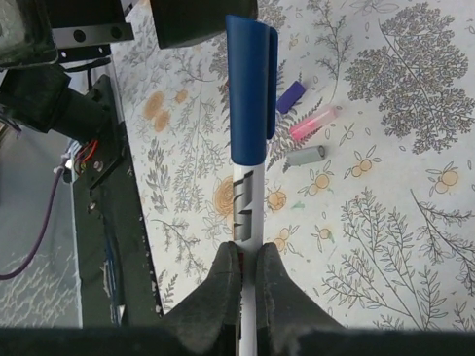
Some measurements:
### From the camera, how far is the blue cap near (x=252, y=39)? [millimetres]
111 mm.

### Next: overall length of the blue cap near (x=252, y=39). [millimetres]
40 mm.

